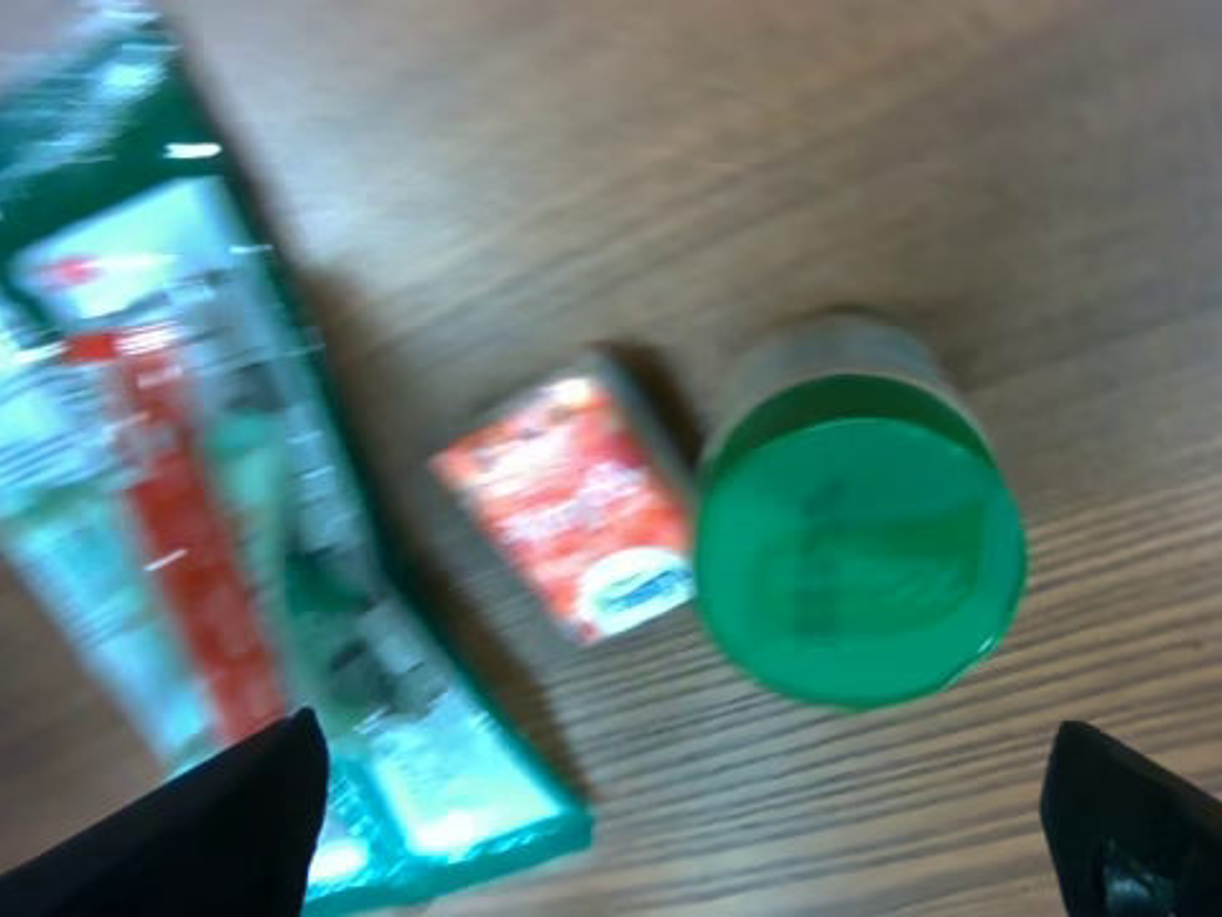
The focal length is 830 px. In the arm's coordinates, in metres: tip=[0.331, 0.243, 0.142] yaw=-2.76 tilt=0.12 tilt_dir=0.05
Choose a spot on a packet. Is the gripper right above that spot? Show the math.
Packet: at (566, 475)
Going straight down, the gripper lands at: (726, 506)
Gap right in the image ≈ -0.046 m
Gap up in the image ≈ -0.020 m, after correcting for the viewing angle (in raw pixels, the point is above the landing spot)
Image right, in the arm's axes = (cos(yaw), sin(yaw)) = (cos(-2.76), sin(-2.76)) = (-0.928, -0.372)
Image up, in the arm's axes = (-sin(yaw), cos(yaw)) = (0.372, -0.928)
Move = gap right × image right + gap up × image up = -0.046 × (-0.928, -0.372) + (-0.020) × (0.372, -0.928) = (0.035, 0.036) m
Goal = tip + move = (0.331, 0.243) + (0.035, 0.036) = (0.366, 0.279) m
Length of the move = √(0.035² + 0.036²) = 0.050 m
Lined up (within 0.02 m)? 0.050 ≥ 0.02, so no
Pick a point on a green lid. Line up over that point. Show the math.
Green lid: at (859, 520)
Going straight down, the gripper lands at: (726, 506)
Gap right in the image ≈ 0.025 m
Gap up in the image ≈ -0.002 m
Image right, in the arm's axes = (cos(yaw), sin(yaw)) = (cos(-2.76), sin(-2.76)) = (-0.928, -0.372)
Image up, in the arm's axes = (-sin(yaw), cos(yaw)) = (0.372, -0.928)
Move = gap right × image right + gap up × image up = 0.025 × (-0.928, -0.372) + (-0.002) × (0.372, -0.928) = (-0.024, -0.007) m
Goal = tip + move = (0.331, 0.243) + (-0.024, -0.007) = (0.307, 0.236) m
Length of the move = √((-0.024)² + (-0.007)²) = 0.025 m
Lined up before the move (within 0.02 m)? 0.025 ≥ 0.02, so no
